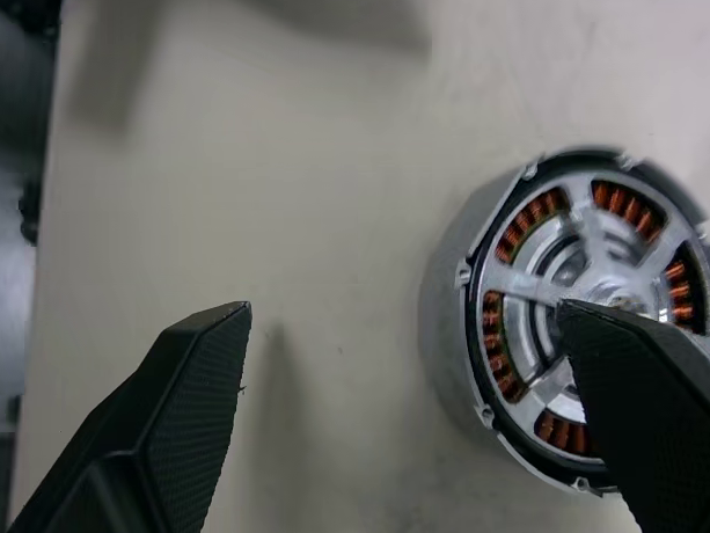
Pixel (95, 152) has a depth from the camera of eleven centimetres.
The camera depth at pixel (75, 271) is eleven centimetres.
Of the two, pixel (276, 315) and pixel (466, 21), the farther is pixel (466, 21).
